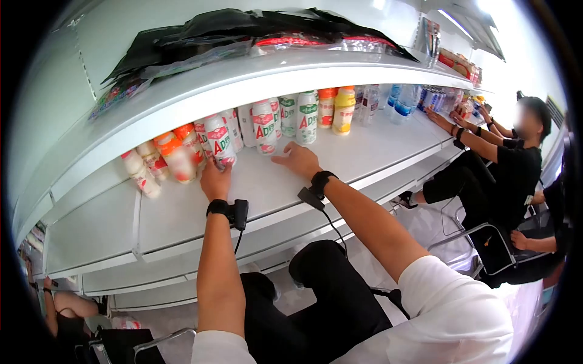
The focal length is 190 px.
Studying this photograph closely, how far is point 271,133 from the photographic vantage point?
1.665 feet

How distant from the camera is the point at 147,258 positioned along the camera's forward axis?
1.187 feet

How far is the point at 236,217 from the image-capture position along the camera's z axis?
1.328ft

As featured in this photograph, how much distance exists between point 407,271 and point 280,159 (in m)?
0.396

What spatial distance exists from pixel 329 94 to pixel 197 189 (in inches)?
19.67

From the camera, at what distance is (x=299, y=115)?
0.519 metres

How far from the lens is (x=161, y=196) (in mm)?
460

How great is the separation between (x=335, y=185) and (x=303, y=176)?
0.091 m

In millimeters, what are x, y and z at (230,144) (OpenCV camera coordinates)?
(-169, -95, 490)

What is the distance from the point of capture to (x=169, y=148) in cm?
40.1

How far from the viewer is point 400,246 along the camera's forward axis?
0.254 meters

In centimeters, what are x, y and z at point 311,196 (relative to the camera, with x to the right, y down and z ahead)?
(4.7, 4.1, 44.6)

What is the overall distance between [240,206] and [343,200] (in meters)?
0.228

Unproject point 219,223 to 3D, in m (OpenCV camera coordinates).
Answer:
(-0.147, 0.090, 0.356)

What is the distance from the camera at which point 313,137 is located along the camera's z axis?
576 millimetres

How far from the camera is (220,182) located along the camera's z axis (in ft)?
1.484
